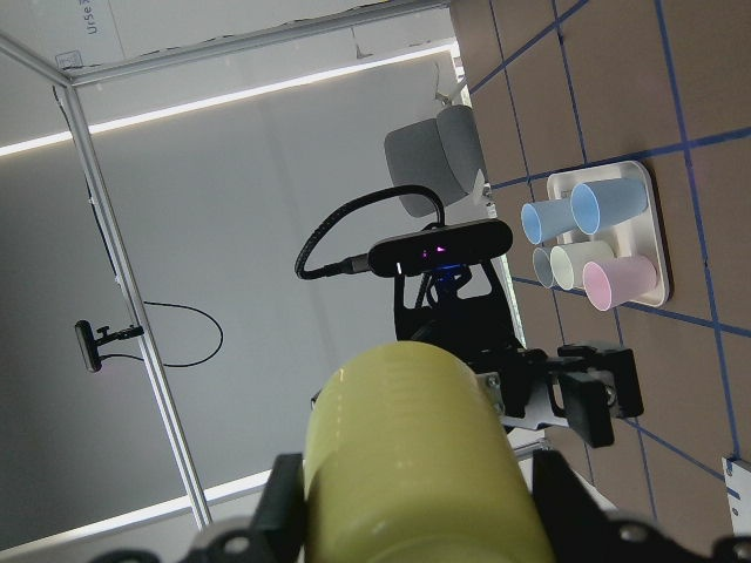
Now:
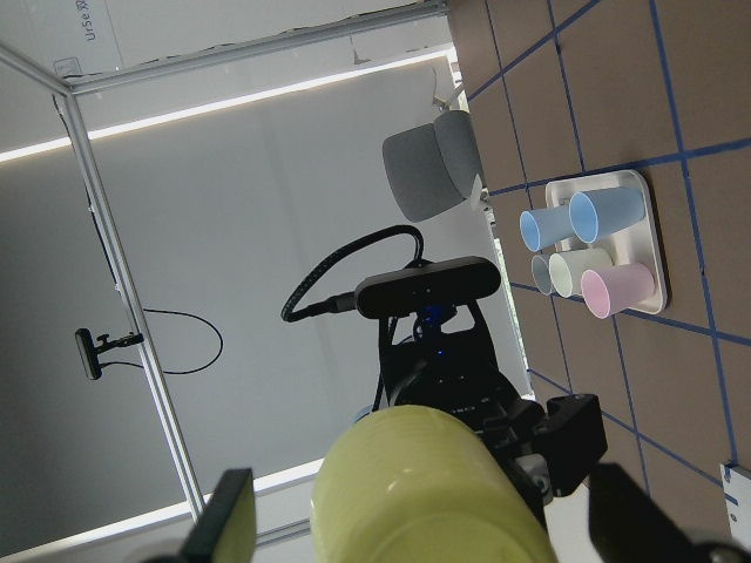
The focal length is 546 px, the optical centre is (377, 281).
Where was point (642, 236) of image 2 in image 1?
[644, 227]
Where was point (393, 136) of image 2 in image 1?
[395, 131]
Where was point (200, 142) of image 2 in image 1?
[201, 135]
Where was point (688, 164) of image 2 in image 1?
[691, 154]
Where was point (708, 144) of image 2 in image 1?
[711, 134]
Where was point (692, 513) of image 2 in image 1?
[693, 507]
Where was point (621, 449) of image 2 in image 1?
[622, 443]
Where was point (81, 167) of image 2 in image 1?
[81, 159]
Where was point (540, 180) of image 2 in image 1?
[542, 172]
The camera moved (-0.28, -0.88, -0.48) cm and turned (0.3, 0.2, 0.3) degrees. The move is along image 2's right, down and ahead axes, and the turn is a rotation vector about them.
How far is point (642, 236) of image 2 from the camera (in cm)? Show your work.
Match in image 1: (644, 227)
Lens distortion: small
Corrected for the turn = (644, 227) rotated by (-0.3, -0.2, -0.3) degrees = (641, 229)
Disparity in y = 229 - 236 = -7 px, too small to triangulate
Estimated depth ≈ 81.1 cm
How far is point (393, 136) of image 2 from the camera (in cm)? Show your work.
Match in image 1: (395, 131)
Lens distortion: small
Corrected for the turn = (395, 131) rotated by (-0.3, -0.2, -0.3) degrees = (392, 134)
Disparity in y = 134 - 136 = -2 px, too small to triangulate
Estimated depth ≈ 212.7 cm
